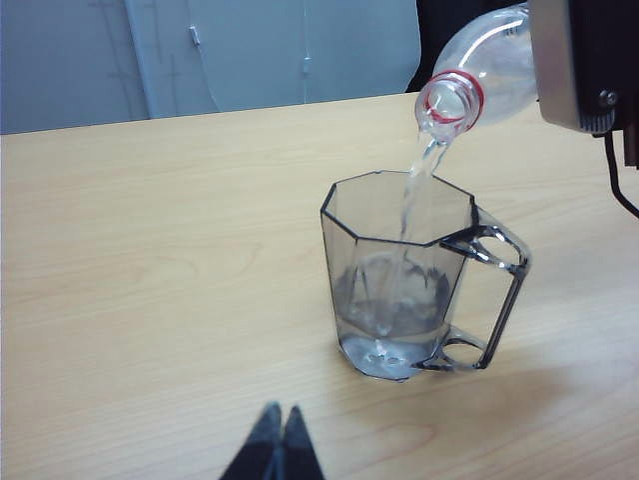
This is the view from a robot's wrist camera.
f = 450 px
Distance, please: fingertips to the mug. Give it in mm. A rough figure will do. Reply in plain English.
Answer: The mug lies roughly 137 millimetres from the fingertips.
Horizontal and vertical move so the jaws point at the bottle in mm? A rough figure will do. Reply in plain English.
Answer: For the TCP to aim directly at the bottle, the required in-plane correction is 87 millimetres right and 37 millimetres up.
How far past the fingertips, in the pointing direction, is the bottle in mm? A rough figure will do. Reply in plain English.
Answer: The along-axis distance from the fingertips to the bottle works out to 180 millimetres.
